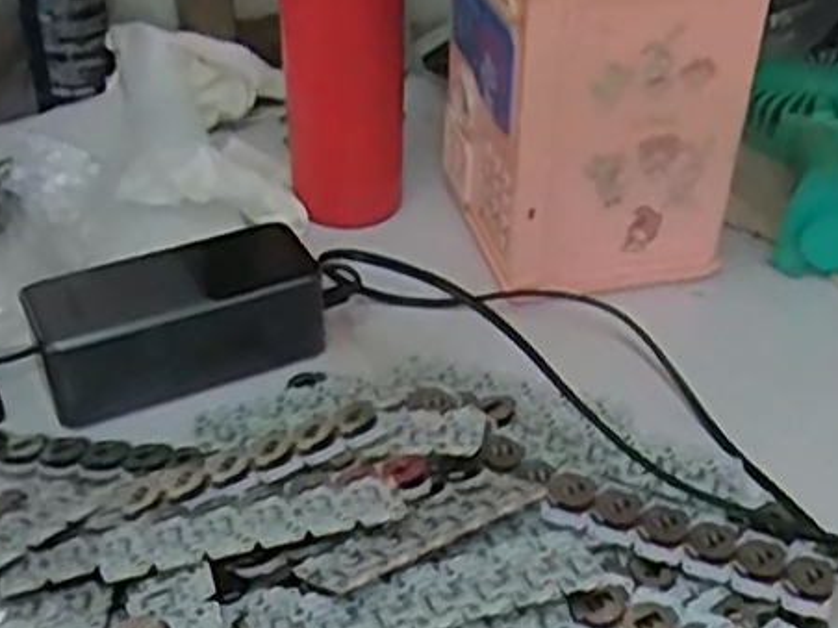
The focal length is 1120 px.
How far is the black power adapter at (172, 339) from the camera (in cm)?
52.3
